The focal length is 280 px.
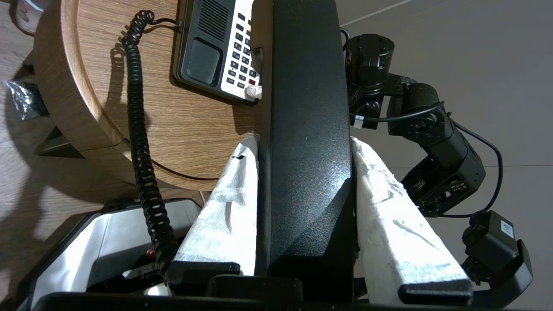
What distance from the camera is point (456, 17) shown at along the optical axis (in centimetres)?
75.9

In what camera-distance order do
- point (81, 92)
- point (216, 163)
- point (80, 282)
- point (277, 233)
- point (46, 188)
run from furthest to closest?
point (46, 188)
point (80, 282)
point (216, 163)
point (81, 92)
point (277, 233)

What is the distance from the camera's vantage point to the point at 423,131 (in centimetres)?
38.9

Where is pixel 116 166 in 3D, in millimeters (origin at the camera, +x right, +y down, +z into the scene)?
(-225, 10, 390)

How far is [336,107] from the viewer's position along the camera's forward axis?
4.06 inches

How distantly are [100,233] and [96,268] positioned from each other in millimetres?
76

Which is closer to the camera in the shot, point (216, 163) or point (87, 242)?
point (216, 163)

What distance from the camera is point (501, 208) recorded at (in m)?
0.70

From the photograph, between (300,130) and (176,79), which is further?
(176,79)

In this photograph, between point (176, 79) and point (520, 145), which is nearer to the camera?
point (176, 79)

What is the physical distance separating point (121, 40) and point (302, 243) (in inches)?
14.97

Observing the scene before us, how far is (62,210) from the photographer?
2.537 ft

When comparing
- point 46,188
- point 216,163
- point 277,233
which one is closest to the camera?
point 277,233

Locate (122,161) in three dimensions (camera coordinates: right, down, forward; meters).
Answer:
(-0.203, 0.003, 0.365)

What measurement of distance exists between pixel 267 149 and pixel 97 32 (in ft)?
1.16

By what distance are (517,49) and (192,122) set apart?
2.577ft

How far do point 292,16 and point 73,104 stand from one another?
33.4 cm

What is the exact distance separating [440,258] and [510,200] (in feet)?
2.70

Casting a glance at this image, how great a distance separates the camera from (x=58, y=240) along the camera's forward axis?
2.500 feet

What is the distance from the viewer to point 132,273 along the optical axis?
2.228ft

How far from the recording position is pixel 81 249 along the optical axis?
60.0cm

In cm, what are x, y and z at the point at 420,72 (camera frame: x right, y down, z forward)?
(42.3, -25.9, 82.5)

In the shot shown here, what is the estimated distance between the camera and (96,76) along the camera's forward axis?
331 mm
